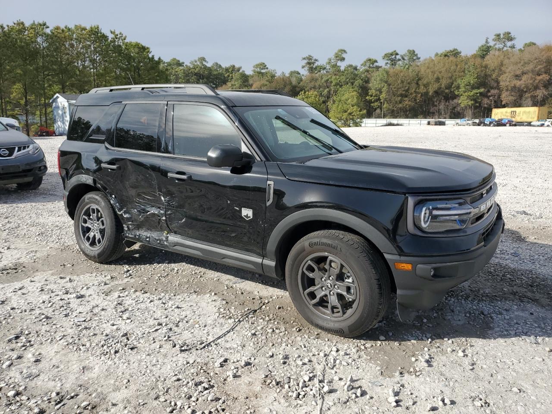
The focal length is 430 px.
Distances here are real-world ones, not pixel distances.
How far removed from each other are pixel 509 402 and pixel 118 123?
438 centimetres

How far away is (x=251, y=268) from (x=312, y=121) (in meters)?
1.72

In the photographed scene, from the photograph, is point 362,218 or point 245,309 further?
point 245,309

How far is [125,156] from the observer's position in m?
4.64

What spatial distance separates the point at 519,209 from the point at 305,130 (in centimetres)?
517

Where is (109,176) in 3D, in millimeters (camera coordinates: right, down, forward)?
(-1846, -341, 4816)

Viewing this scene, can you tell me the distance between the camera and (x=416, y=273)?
3064 millimetres

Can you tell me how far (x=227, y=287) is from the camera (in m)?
4.54

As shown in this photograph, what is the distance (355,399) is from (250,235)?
5.24 ft

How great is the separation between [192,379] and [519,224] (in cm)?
570

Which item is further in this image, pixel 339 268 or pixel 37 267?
pixel 37 267

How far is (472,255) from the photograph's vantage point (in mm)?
3145

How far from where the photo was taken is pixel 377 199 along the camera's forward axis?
3.16 m

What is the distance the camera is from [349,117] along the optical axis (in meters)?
62.8

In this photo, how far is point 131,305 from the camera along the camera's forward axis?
4141 mm

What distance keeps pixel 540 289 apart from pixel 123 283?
14.0 ft

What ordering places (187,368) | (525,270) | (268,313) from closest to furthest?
(187,368) → (268,313) → (525,270)

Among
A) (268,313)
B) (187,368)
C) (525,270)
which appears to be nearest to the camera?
(187,368)

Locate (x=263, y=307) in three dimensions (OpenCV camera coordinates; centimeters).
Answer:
(-12, 94, 408)

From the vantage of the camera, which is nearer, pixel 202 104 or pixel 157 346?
pixel 157 346

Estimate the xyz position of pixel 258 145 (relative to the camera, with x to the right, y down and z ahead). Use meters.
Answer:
(-0.15, -0.54, 3.81)

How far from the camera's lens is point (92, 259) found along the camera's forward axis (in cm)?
519

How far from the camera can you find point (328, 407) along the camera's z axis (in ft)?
8.89
